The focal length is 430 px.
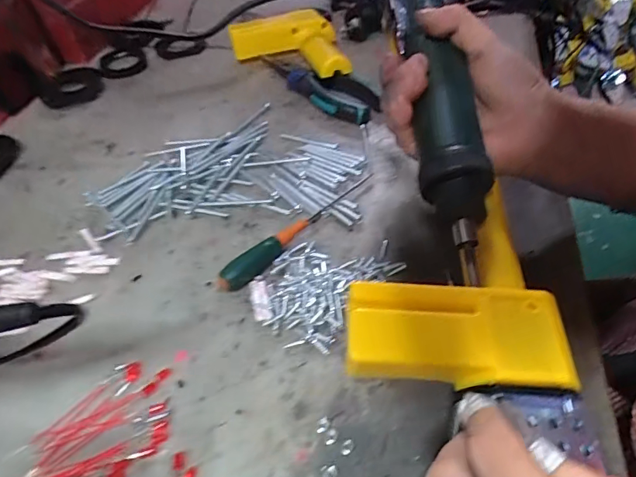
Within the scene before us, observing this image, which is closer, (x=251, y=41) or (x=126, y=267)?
(x=126, y=267)

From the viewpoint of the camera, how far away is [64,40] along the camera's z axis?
0.486 metres

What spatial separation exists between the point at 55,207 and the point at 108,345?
143 mm

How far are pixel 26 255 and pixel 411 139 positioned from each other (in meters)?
0.287

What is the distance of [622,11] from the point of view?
1.713 meters

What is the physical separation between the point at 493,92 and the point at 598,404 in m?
0.193

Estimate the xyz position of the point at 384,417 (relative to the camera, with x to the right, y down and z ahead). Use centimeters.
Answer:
(3.7, 9.8, 23.8)

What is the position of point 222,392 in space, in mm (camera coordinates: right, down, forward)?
(-55, 89, 252)

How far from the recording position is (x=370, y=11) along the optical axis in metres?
0.547

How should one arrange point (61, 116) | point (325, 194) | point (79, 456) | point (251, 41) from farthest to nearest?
point (251, 41) > point (61, 116) > point (325, 194) > point (79, 456)

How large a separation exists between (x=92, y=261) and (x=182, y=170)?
0.327ft

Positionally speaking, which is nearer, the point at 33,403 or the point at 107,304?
the point at 33,403

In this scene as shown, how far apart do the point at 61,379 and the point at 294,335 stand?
0.140 meters

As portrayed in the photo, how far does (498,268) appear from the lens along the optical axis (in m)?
0.243

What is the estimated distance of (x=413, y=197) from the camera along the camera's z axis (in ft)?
1.115

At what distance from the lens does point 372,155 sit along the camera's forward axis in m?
0.376

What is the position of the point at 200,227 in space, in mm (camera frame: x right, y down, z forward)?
(-89, -9, 335)

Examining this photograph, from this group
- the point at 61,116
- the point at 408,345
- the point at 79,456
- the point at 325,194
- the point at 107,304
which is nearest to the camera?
the point at 408,345

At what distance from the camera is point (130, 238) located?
32.9 centimetres

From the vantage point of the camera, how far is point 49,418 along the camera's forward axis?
25.0 cm

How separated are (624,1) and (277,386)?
7.213 ft

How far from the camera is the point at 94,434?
240mm

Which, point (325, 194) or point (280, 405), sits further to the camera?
point (325, 194)
